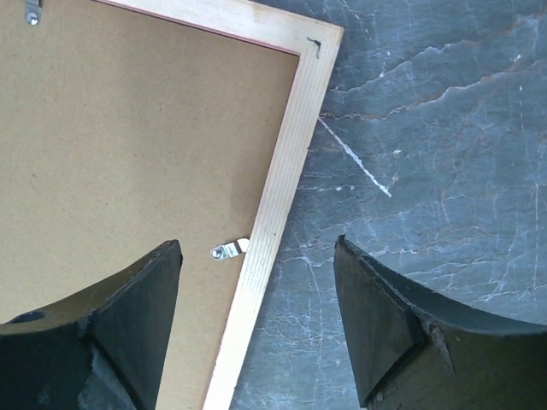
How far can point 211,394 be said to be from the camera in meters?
0.237

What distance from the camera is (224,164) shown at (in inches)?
7.68

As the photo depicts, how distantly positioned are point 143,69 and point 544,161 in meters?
0.209

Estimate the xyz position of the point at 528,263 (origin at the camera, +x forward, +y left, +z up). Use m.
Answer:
(0.208, -0.141, -0.033)

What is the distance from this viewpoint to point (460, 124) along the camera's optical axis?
0.617 ft

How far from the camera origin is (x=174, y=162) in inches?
7.69

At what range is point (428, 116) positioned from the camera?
0.188 metres

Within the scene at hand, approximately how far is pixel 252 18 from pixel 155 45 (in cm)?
5.0

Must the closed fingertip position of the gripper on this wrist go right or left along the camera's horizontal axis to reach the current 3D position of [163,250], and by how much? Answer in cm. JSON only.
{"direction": "left", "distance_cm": 3.1}

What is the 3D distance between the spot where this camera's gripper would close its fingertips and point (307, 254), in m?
0.068

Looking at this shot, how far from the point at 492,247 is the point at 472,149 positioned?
0.188 feet

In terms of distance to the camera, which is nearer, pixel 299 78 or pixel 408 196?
pixel 299 78

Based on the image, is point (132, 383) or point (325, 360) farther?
point (325, 360)

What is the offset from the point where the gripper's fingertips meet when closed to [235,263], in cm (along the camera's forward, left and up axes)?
(6.3, 1.5, -1.6)

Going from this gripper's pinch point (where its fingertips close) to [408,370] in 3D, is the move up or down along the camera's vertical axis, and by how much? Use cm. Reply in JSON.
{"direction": "down", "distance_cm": 1.7}

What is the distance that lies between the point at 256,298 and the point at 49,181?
13.4cm

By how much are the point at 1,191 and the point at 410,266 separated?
0.237m

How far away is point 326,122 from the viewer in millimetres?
190

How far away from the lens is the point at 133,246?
0.210 m

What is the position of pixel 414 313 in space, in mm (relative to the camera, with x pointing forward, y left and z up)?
(77, -29, -23)

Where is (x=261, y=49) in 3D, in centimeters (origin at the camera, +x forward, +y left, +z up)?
(17.4, 0.6, 7.4)

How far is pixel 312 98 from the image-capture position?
0.553 ft

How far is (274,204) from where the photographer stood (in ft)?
0.646

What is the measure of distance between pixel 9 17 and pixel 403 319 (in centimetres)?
22.2

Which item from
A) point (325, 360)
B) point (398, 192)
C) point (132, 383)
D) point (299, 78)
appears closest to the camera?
point (132, 383)

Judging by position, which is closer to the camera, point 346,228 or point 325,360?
point 346,228

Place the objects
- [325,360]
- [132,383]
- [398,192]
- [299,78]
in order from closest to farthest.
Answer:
[132,383], [299,78], [398,192], [325,360]
